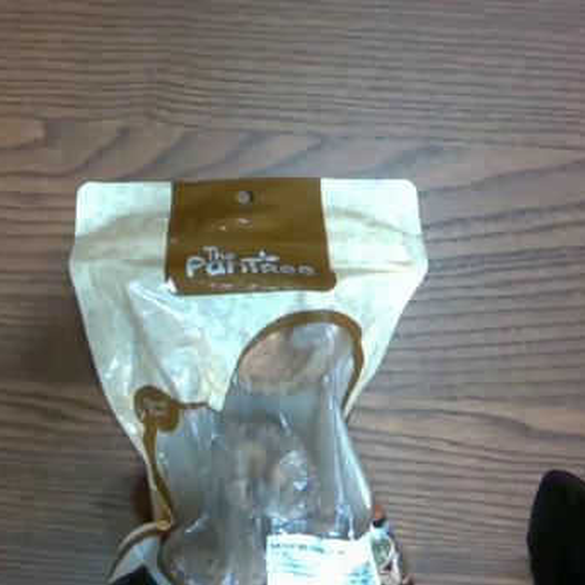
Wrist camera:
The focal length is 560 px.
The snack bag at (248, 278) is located 5.5in from the end effector's fingertips.
